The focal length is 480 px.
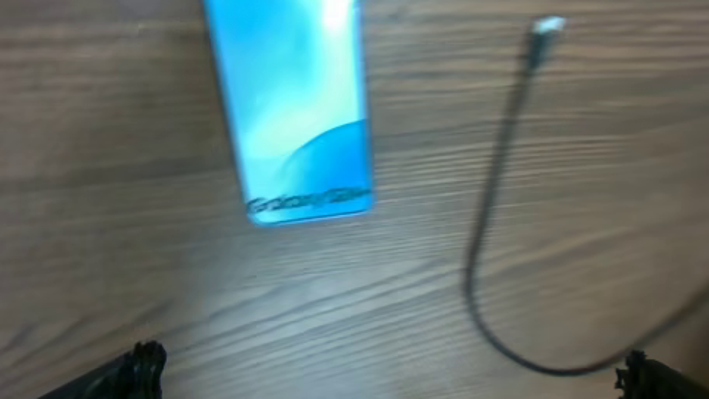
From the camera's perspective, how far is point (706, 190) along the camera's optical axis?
32.9 cm

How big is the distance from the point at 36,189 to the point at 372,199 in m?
0.19

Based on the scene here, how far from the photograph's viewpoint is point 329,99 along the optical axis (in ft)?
0.87

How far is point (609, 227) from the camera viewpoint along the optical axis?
0.33m

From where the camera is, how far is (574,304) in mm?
354

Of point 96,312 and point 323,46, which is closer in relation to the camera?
point 323,46

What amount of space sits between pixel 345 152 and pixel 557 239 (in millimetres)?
168

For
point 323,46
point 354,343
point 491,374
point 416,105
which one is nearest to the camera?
point 323,46

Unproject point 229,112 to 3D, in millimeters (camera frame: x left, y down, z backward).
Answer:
(66, -47, -265)

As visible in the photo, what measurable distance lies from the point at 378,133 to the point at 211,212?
110 mm

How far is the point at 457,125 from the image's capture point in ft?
0.95

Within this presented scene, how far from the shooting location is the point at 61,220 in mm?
285

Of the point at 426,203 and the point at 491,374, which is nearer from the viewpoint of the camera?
the point at 426,203

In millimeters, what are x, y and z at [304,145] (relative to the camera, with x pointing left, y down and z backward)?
(27, -31, -275)

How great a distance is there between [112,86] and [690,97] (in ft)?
1.15

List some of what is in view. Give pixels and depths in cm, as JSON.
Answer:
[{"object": "phone", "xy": [288, 77], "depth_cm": 26.0}]

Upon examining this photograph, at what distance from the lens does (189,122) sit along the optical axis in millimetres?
272

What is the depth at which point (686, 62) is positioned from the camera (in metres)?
0.29
